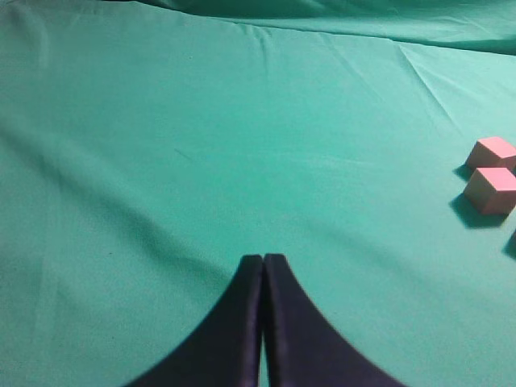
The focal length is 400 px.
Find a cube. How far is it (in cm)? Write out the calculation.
Pixel: (489, 189)
Endpoints: (489, 168), (489, 214)
Apparent size = 214 - 168 = 46 px
Real size ~ 4.0 cm
Distance from the camera = focal length * real size / apparent size = 400 * 4.0 / 46 = 34.8 cm
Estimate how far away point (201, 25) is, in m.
0.635
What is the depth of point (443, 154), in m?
0.412
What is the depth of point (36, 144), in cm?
37.0
